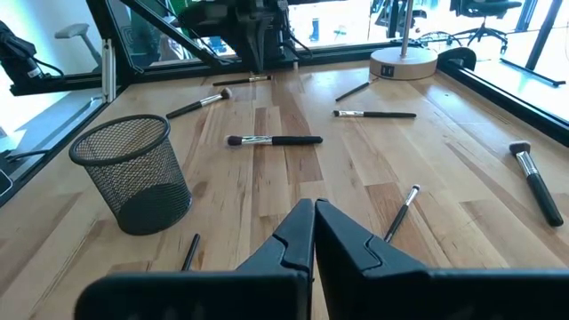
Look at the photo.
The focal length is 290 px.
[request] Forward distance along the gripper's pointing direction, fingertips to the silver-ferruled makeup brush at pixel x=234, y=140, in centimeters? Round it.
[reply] 32
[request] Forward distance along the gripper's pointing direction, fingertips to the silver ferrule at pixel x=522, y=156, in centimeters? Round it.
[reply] 23
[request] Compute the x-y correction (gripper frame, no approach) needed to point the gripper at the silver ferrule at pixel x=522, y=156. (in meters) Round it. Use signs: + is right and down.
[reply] [0.27, 0.06]
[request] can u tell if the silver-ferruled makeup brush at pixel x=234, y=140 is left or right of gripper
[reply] left
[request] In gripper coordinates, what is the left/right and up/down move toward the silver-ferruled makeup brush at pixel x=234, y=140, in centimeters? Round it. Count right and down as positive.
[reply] [-10, 7]
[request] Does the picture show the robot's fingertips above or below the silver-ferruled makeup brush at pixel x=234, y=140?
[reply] below
